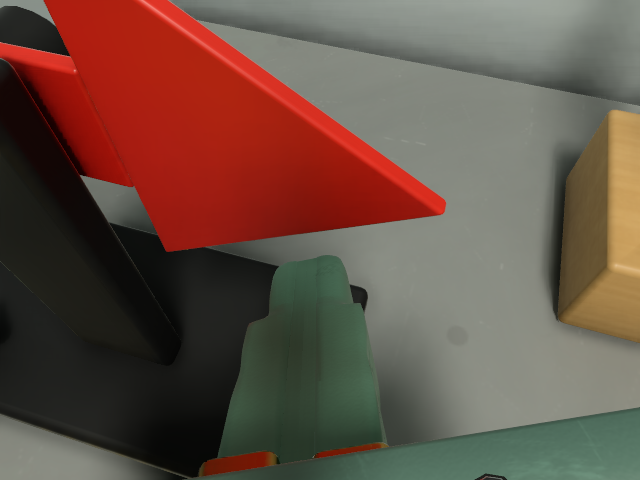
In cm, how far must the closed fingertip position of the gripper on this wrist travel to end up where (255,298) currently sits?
6.8

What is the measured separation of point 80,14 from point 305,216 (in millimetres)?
54

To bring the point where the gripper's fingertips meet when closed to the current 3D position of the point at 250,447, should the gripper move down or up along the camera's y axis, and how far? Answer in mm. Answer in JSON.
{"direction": "down", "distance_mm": 20}

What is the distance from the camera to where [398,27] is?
323 millimetres

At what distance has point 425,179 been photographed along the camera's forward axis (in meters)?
0.267

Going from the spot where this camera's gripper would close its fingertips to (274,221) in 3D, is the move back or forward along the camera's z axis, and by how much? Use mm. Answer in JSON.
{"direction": "back", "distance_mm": 38}

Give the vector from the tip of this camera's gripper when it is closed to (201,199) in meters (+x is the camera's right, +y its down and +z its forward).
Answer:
(-0.025, -0.023, -0.037)

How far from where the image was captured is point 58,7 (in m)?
0.080

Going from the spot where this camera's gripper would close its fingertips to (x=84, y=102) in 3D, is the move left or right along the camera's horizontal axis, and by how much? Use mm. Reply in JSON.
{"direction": "left", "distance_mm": 43}

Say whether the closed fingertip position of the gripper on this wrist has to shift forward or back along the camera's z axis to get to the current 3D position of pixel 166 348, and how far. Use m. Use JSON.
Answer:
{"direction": "forward", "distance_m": 0.035}

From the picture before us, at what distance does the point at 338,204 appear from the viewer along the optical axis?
0.102m

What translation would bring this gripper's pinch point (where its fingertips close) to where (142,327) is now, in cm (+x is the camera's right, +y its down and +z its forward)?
(-5.6, 1.4, 1.4)

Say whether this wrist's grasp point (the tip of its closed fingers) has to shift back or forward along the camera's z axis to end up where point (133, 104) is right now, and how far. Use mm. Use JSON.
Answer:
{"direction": "back", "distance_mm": 57}

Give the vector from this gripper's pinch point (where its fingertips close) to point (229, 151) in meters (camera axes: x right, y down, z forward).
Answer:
(-0.016, -0.031, -0.054)

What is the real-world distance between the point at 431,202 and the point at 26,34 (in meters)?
0.092

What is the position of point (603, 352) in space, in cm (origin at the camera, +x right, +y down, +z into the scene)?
(11.9, 4.7, 21.6)

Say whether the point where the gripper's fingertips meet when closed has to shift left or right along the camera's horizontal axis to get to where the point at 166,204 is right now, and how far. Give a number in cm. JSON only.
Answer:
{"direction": "left", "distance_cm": 3.5}

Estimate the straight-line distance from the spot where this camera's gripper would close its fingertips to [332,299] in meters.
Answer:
0.029

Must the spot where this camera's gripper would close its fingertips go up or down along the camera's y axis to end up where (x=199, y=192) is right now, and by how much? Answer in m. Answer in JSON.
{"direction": "up", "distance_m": 0.025}

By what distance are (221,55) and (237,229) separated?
1.96 inches
